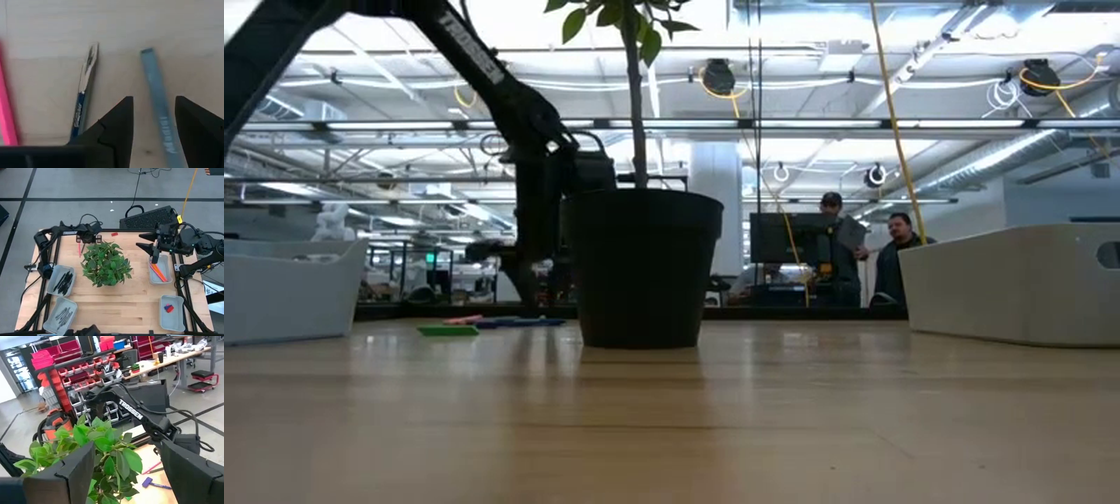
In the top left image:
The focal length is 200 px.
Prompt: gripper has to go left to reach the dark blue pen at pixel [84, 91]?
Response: Yes.

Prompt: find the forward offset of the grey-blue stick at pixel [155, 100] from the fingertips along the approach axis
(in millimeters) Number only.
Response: 9

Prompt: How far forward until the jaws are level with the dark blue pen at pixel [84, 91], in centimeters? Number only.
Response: 1.2

